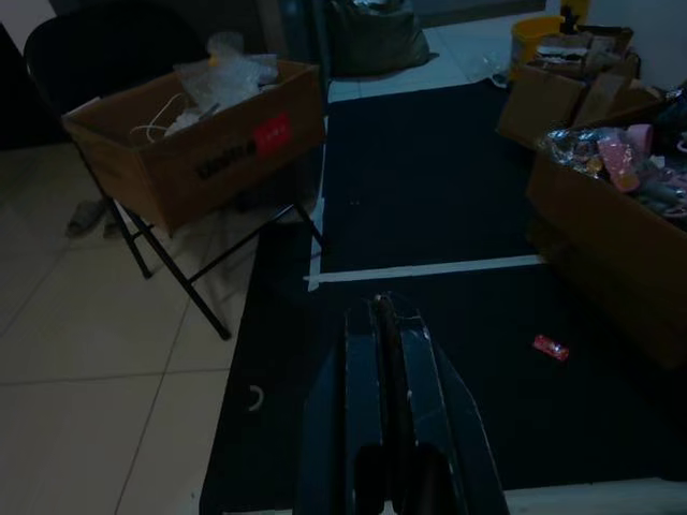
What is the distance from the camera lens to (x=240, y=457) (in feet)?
2.882

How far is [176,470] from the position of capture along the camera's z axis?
88.0 centimetres

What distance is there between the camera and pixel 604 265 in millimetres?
922

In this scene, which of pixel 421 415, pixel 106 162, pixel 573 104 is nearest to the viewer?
pixel 421 415

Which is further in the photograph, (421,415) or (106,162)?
(106,162)

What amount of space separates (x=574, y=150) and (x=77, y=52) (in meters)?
1.083

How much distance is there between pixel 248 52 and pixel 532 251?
3.056 ft

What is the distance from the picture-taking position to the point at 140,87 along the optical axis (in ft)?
3.100

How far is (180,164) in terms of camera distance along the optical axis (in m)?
0.779

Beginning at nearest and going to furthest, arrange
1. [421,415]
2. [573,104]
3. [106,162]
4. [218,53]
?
[421,415] → [106,162] → [218,53] → [573,104]

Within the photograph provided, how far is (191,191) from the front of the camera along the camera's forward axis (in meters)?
0.819

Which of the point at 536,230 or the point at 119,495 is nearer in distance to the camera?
the point at 119,495

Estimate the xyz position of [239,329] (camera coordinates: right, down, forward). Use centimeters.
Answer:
(-27.6, 18.6, 113.1)

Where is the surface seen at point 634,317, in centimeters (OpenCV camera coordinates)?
(58.5, 12.1, 89.3)

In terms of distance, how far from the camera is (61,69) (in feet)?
3.052

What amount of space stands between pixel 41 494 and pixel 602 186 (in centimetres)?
127.3

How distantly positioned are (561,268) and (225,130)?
84.4 cm

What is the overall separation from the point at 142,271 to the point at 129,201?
1.838 ft

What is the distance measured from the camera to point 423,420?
68 millimetres

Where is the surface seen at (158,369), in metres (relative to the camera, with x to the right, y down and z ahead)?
(-0.461, 0.274, 1.072)

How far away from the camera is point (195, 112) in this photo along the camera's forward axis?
93.8 cm

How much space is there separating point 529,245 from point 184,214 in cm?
88.5
